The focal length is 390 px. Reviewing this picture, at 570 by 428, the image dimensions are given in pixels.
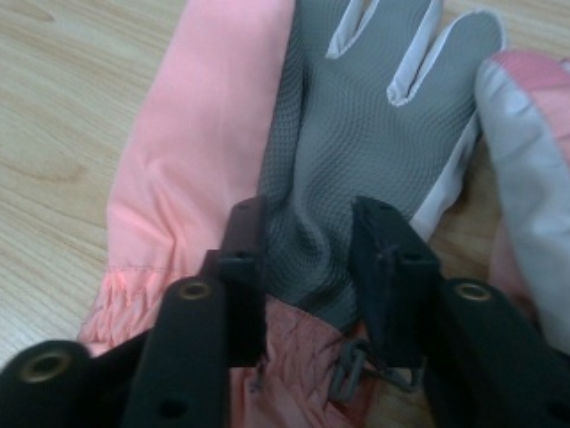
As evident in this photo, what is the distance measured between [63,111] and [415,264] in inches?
6.38

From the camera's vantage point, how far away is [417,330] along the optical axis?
0.074 meters

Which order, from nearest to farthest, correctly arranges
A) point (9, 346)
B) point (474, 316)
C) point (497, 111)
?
point (474, 316) → point (497, 111) → point (9, 346)

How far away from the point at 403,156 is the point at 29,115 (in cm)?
16.0

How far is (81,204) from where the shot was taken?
0.482ft

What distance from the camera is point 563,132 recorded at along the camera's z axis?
8.9 centimetres

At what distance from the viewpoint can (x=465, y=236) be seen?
132mm

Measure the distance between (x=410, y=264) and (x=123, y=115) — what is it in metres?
0.138

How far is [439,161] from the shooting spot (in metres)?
0.102

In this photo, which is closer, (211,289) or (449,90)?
(211,289)

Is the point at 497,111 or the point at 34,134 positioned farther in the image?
the point at 34,134

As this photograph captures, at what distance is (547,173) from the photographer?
8.5cm

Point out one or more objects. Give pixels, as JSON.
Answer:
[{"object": "grey palm", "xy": [350, 148]}]

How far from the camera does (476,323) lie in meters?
0.061

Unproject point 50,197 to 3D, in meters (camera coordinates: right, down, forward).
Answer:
(-0.093, -0.007, 0.149)

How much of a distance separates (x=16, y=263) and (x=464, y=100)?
16.4cm

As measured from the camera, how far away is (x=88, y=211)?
0.478 feet

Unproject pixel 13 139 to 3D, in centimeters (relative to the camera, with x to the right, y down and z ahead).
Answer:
(-11.7, -3.2, 16.1)
